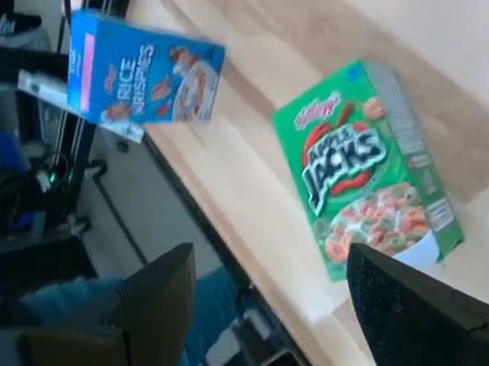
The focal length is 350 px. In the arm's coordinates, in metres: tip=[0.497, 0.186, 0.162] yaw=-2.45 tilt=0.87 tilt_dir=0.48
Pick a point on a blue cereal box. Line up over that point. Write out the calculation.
Blue cereal box: pixel (144, 71)
Spot straight below the gripper: (430, 206)
Gap right in the image ~ -0.200 m
Gap up in the image ~ 0.085 m
Image right, in the arm's axes = (cos(yaw), sin(yaw)) = (cos(-2.45), sin(-2.45)) = (-0.770, -0.638)
Image up, in the arm's axes = (-sin(yaw), cos(yaw)) = (0.638, -0.770)
Move = gap right * image right + gap up * image up = -0.200 * (-0.770, -0.638) + 0.085 * (0.638, -0.770) = (0.208, 0.062) m
Goal = tip + move = (0.497, 0.186) + (0.208, 0.062) = (0.705, 0.248) m
Length of the move = sqrt(0.208**2 + 0.062**2) = 0.217 m
Lined up before moving (within 0.02 m)? 0.217 >= 0.02, so no
